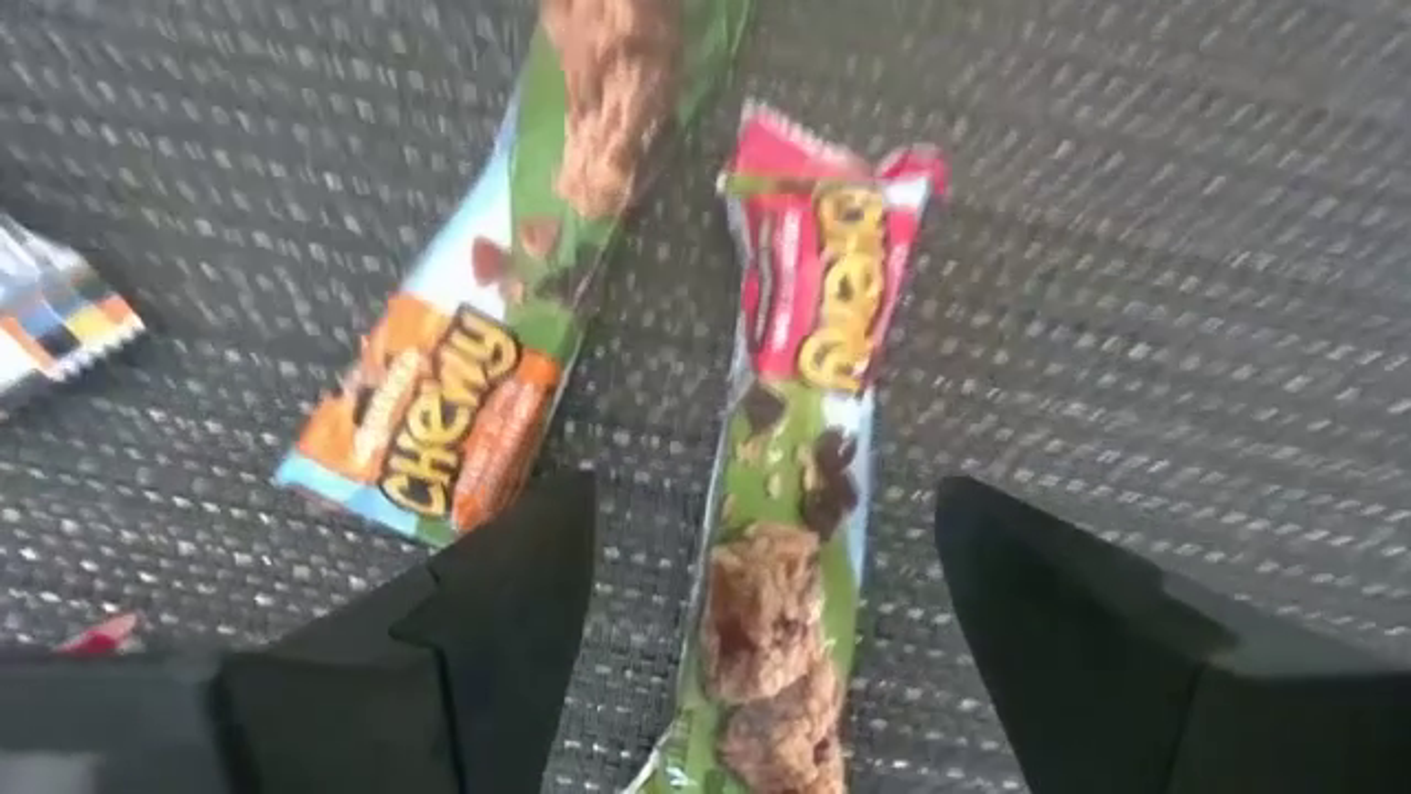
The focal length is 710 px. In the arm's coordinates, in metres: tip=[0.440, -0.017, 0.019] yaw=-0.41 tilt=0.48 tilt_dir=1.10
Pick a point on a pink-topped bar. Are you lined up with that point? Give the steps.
Pink-topped bar: at (794, 530)
Going straight down, the gripper lands at: (773, 517)
Gap right in the image ≈ 0.002 m
Gap up in the image ≈ -0.001 m
Image right, in the arm's axes = (cos(yaw), sin(yaw)) = (cos(-0.41), sin(-0.41)) = (0.917, -0.399)
Image up, in the arm's axes = (-sin(yaw), cos(yaw)) = (0.399, 0.917)
Move = gap right × image right + gap up × image up = 0.002 × (0.917, -0.399) + (-0.001) × (0.399, 0.917) = (0.001, -0.002) m
New position = tip + move = (0.440, -0.017) + (0.001, -0.002) = (0.441, -0.019) m
Distance to move = √(0.001² + (-0.002)²) = 0.002 m
Lined up (within 0.02 m)? 0.002 < 0.02, so yes
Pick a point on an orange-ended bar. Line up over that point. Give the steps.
Orange-ended bar: at (475, 376)
Going straight down, the gripper lands at: (773, 517)
Gap right in the image ≈ -0.048 m
Gap up in the image ≈ 0.022 m
Image right, in the arm's axes = (cos(yaw), sin(yaw)) = (cos(-0.41), sin(-0.41)) = (0.917, -0.399)
Image up, in the arm's axes = (-sin(yaw), cos(yaw)) = (0.399, 0.917)
Move = gap right × image right + gap up × image up = -0.048 × (0.917, -0.399) + 0.022 × (0.399, 0.917) = (-0.035, 0.039) m
New position = tip + move = (0.440, -0.017) + (-0.035, 0.039) = (0.405, 0.022) m
Distance to move = √((-0.035)² + 0.039²) = 0.052 m
Lined up already (within 0.02 m)? 0.052 ≥ 0.02, so no
